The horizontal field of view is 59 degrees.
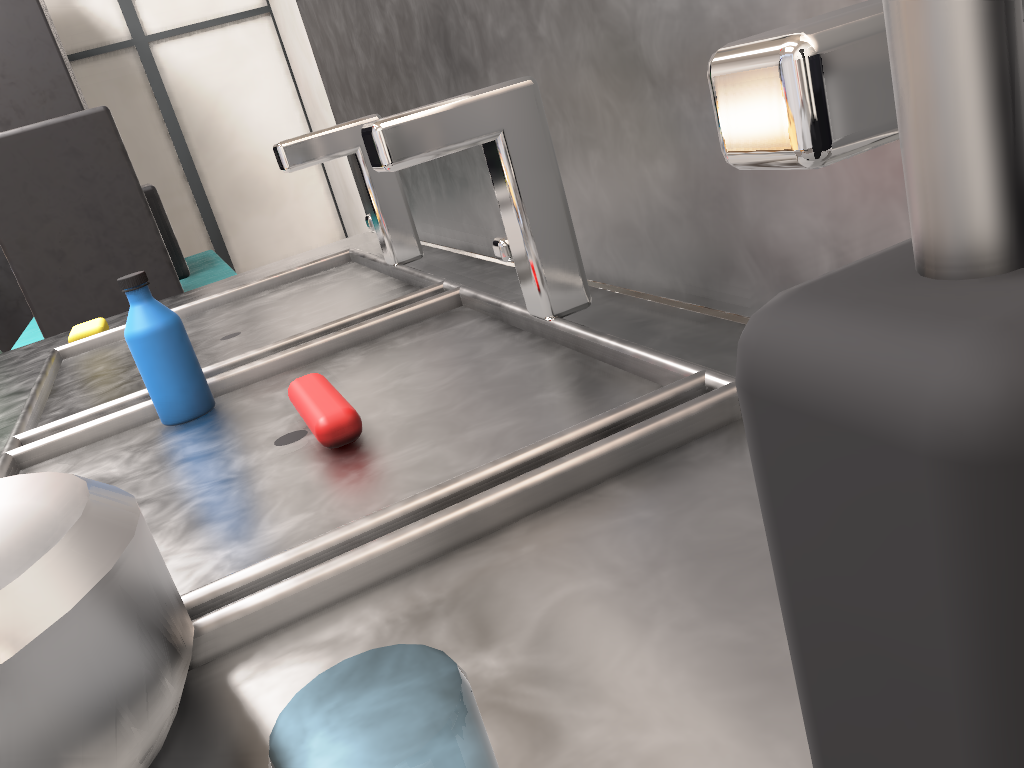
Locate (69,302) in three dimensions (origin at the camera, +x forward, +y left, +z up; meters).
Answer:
(2.277, 1.124, 0.207)

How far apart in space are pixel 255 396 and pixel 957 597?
1.00m

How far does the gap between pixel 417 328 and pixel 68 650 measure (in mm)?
803

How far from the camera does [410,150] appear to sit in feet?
2.83

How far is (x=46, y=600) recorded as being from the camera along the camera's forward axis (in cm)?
41.2

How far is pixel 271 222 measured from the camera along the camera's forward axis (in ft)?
15.45

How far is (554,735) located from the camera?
41.1 centimetres

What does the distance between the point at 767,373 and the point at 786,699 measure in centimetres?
24.5

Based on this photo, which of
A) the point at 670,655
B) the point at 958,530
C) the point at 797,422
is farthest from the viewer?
the point at 670,655

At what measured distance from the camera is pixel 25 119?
318.3 cm

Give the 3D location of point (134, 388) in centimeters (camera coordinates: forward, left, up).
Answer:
(130.9, 55.1, -0.7)

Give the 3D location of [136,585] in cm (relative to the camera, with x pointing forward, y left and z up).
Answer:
(46.4, 19.5, -10.4)

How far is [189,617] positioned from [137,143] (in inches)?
172.99

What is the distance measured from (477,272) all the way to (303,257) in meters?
0.83

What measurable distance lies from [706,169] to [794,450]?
0.68 metres

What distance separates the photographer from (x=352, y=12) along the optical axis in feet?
5.54

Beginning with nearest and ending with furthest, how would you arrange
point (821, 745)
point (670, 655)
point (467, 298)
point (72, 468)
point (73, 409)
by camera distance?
1. point (821, 745)
2. point (670, 655)
3. point (72, 468)
4. point (467, 298)
5. point (73, 409)

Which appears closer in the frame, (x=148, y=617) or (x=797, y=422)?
(x=797, y=422)

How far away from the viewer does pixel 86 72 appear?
4246 mm

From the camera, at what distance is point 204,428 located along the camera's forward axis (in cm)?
102.2

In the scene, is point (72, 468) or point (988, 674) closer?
point (988, 674)

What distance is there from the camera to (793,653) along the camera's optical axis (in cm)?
24.2

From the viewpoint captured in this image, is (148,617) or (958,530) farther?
(148,617)
